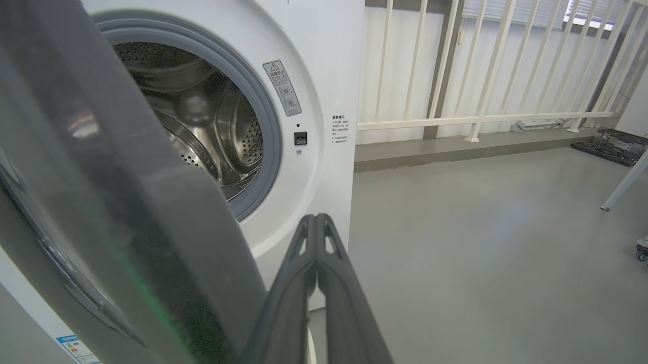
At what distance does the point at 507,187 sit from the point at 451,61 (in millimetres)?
734

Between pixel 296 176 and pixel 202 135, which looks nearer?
pixel 296 176

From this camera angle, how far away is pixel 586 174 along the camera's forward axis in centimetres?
130.3

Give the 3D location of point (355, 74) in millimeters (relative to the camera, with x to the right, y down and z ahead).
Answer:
(45, -152, 363)

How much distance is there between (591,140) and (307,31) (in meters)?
2.36

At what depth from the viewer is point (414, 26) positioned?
1.24 m

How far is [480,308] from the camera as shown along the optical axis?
2.049 ft

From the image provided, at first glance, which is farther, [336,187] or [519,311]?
[519,311]

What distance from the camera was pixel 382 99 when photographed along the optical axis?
1.37m

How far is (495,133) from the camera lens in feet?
5.49

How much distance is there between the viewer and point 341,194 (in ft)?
1.49

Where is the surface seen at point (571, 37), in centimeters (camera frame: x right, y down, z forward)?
(151.1, -86.6, 142.3)

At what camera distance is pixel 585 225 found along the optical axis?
35.83 inches

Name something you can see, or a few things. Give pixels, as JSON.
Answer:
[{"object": "table leg", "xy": [622, 187]}, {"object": "dark tray", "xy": [612, 146]}]

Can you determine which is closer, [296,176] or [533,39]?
[296,176]

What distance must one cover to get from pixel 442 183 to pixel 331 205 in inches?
37.80

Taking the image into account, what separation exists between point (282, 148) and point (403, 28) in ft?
3.87

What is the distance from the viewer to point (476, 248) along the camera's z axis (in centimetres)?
81.8
